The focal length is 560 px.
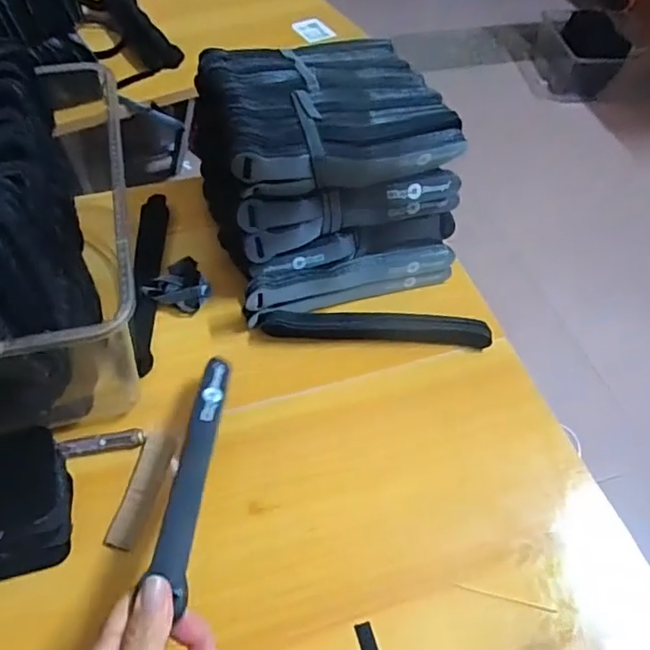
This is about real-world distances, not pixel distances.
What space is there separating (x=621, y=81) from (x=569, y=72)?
192 mm

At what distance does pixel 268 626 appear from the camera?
14.53 inches

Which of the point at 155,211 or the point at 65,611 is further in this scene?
the point at 155,211

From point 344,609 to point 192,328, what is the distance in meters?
0.266

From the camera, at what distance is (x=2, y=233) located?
1.143 ft

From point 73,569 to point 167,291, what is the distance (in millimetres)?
239

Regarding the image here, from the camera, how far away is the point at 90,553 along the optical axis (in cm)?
39.1

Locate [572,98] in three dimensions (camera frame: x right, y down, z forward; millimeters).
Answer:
(785, -720, 1792)

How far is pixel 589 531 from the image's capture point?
413 millimetres

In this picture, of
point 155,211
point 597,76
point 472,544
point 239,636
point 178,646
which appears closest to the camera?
point 178,646

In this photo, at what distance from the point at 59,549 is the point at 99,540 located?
2.6cm

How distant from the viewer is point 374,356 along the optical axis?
1.714 feet

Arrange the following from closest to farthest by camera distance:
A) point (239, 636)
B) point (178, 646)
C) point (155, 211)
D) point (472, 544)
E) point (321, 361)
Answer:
point (178, 646) → point (239, 636) → point (472, 544) → point (321, 361) → point (155, 211)

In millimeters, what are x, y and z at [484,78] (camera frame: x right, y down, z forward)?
(551, -849, 1944)

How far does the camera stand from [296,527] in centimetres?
41.4

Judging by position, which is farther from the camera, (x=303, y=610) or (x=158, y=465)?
(x=158, y=465)

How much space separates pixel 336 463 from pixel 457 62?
205.5cm

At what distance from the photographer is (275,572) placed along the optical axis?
391mm

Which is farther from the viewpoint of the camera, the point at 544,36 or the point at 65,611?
the point at 544,36

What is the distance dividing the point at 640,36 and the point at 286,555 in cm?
250.5

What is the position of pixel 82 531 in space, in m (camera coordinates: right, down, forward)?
(-0.172, 0.146, 0.400)

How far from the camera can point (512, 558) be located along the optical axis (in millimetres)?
403

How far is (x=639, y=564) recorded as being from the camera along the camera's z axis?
1.311 feet
